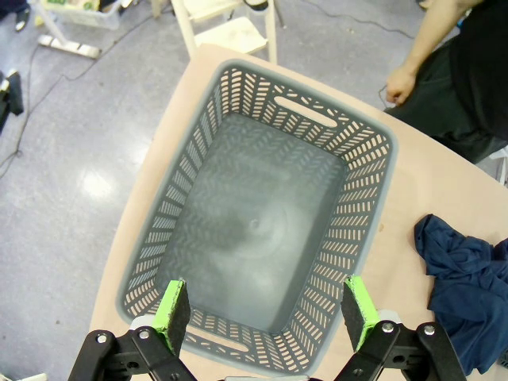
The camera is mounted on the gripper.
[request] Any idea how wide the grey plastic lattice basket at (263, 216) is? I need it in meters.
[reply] approximately 0.23 meters
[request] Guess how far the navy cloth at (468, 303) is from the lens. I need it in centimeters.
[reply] approximately 37 centimeters
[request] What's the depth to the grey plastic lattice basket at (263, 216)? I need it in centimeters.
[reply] approximately 40 centimeters
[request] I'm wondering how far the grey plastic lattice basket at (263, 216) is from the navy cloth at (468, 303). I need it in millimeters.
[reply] approximately 384 millimeters
